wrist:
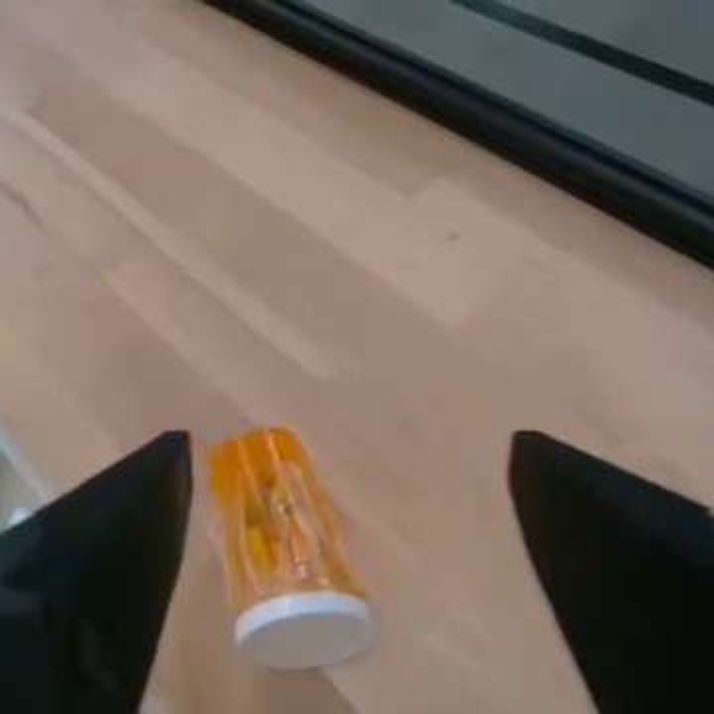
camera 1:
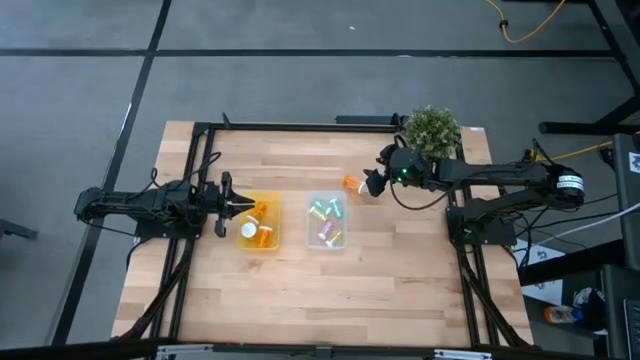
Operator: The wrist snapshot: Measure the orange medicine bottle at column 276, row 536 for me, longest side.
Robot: 8.4 cm
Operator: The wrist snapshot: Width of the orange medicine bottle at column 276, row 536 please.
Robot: 3.9 cm
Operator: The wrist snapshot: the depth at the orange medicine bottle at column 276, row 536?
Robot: 21.4 cm
